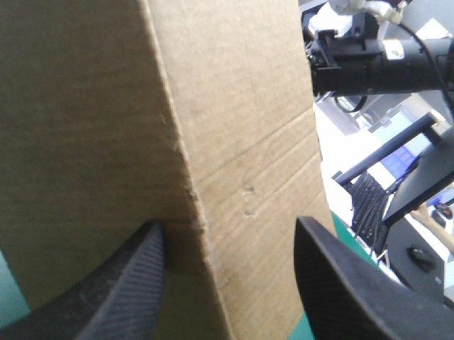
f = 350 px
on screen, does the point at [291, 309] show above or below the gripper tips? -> Below
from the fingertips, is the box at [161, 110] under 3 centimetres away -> No
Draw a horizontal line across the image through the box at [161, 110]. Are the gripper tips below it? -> Yes
